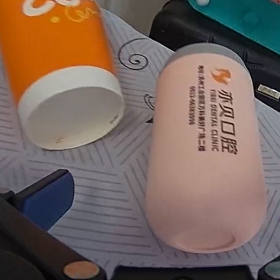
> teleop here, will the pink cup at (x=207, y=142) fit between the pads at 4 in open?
yes
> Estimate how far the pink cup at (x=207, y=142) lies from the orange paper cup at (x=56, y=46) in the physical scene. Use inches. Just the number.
3.6
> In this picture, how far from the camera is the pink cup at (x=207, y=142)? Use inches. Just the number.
6.1
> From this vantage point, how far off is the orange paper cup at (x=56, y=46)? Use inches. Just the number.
6.7
